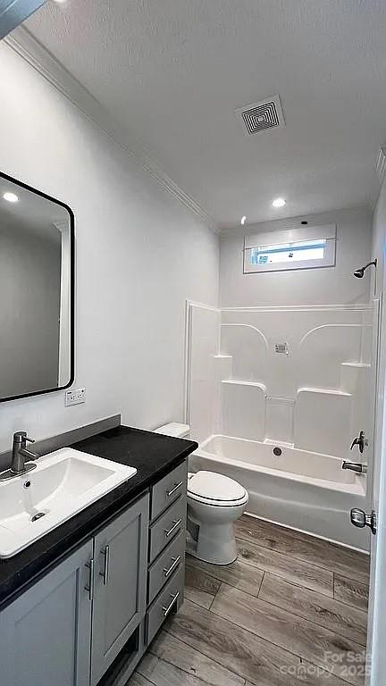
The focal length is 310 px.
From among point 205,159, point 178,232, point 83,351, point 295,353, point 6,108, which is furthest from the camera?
point 295,353

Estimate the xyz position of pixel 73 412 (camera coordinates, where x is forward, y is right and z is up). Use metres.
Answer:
(1.62, -0.62, -0.36)

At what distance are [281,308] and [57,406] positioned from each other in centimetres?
242

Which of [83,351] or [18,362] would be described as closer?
[18,362]

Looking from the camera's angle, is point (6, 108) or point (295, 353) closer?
point (6, 108)

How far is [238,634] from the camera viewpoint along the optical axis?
5.16 feet

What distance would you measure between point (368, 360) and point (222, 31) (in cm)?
225

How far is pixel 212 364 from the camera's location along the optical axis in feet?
11.0

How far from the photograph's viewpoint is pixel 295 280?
125 inches

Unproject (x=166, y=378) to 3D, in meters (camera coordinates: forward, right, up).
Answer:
(2.48, -0.21, -0.28)

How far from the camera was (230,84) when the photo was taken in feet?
4.80

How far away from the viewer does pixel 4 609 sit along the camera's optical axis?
757 millimetres

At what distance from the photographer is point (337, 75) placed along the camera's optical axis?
4.57 ft

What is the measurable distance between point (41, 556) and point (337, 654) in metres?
1.57

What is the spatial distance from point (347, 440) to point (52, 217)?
2.89 meters

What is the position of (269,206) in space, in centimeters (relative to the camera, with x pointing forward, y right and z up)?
(287, 70, 125)

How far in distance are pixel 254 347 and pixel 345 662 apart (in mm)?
2383

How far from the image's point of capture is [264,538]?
7.70 feet

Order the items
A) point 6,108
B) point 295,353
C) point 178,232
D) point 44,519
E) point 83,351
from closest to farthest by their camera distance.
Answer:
1. point 44,519
2. point 6,108
3. point 83,351
4. point 178,232
5. point 295,353

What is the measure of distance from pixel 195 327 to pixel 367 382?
150 cm

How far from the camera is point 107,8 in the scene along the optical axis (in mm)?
1149

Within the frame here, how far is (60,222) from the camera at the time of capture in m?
1.53

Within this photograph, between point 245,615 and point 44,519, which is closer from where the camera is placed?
point 44,519
